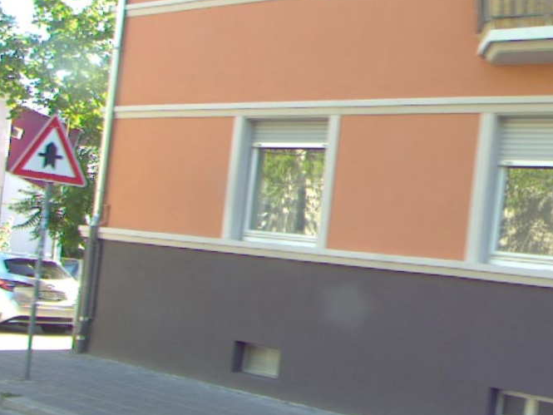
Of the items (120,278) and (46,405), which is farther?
(120,278)

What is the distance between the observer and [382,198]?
30.6 feet

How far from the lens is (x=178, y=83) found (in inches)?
470

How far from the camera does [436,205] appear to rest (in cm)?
881

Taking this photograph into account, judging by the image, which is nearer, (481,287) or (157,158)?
(481,287)

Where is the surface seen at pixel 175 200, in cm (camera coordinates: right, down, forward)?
(-132, -6, 1169)

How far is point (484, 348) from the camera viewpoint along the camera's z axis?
814cm

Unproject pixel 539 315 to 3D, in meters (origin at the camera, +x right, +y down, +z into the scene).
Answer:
(2.58, 1.00, 7.78)

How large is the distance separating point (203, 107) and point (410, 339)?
4.41 metres

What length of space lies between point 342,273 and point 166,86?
4.07 meters

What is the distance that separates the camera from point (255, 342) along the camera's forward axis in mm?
10274

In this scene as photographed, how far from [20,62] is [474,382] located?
15431 mm

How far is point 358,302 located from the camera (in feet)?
30.4

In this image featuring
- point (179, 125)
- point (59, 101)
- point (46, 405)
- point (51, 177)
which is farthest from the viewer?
point (59, 101)

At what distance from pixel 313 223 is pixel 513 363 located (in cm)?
369

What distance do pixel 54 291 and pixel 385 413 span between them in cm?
815

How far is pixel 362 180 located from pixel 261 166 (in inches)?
82.7

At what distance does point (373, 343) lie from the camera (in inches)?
358

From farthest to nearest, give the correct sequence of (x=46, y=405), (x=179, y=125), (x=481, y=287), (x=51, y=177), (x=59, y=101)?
(x=59, y=101), (x=179, y=125), (x=51, y=177), (x=46, y=405), (x=481, y=287)

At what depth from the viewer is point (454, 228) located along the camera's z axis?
8626 millimetres

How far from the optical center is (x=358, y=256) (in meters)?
9.28

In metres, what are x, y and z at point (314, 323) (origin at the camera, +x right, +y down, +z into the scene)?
(0.45, 1.31, 9.68)

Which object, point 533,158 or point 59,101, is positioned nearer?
point 533,158
